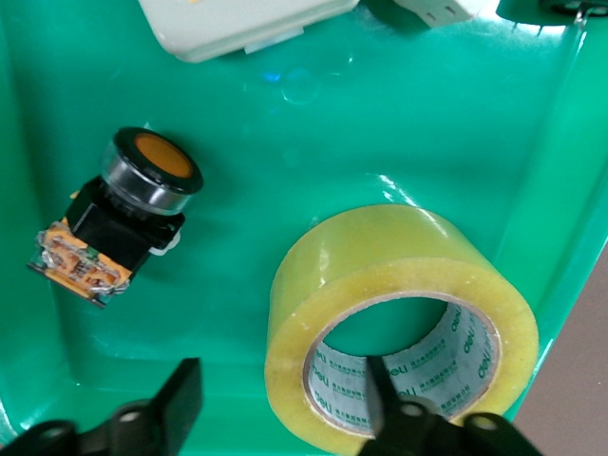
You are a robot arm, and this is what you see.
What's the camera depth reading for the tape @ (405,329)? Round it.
~20 centimeters

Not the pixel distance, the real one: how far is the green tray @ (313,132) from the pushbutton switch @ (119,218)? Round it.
~8 centimeters

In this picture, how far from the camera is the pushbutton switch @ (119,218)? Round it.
~13 centimeters

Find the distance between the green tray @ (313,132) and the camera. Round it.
~15 centimeters

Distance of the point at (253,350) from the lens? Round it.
~20 centimeters

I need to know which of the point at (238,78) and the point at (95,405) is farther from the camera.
The point at (95,405)

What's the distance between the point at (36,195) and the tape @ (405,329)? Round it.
~19 centimeters

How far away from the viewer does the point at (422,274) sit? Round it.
~13 centimeters

